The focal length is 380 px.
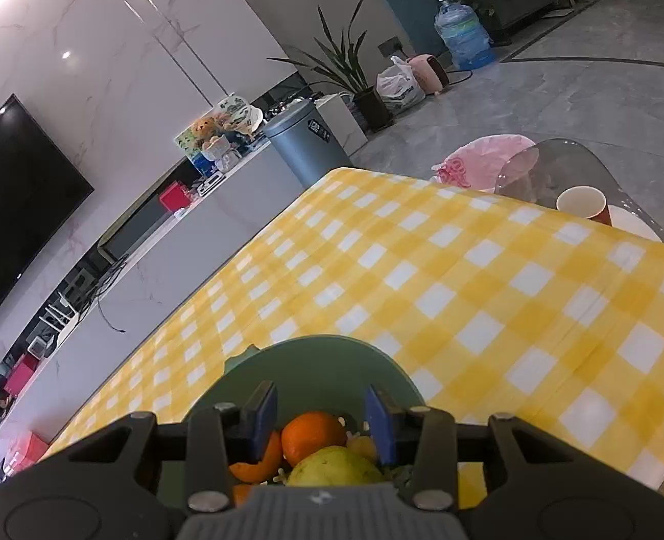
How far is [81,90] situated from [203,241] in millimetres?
1026

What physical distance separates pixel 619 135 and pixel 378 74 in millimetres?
1512

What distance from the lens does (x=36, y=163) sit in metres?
1.378

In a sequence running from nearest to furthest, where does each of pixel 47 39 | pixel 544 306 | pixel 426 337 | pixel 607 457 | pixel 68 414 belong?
1. pixel 607 457
2. pixel 544 306
3. pixel 426 337
4. pixel 47 39
5. pixel 68 414

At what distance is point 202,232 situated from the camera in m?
1.694

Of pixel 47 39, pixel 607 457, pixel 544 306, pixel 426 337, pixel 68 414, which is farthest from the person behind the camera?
pixel 68 414

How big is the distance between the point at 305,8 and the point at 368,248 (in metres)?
1.981

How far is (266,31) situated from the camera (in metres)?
1.742

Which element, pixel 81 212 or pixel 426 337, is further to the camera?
pixel 81 212

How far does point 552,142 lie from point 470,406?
58.3 centimetres

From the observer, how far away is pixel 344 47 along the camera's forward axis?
1.726 meters

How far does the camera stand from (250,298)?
1.626ft

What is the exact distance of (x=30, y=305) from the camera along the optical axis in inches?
63.09

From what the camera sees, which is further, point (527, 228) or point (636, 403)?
point (527, 228)

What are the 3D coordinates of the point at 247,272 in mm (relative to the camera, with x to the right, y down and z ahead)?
(-125, 3, 558)

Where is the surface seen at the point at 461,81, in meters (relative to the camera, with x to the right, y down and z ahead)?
(0.742, -1.089, 1.918)

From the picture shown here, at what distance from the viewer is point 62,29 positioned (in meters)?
1.266

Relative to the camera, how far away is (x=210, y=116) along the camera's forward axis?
5.684ft

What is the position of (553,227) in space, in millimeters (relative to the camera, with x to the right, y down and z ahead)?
(193, -40, 293)

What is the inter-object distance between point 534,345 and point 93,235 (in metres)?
2.005

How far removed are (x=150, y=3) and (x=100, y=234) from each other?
123.5 centimetres

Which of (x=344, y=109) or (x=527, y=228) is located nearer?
(x=527, y=228)

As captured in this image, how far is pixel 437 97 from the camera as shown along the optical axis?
6.231ft
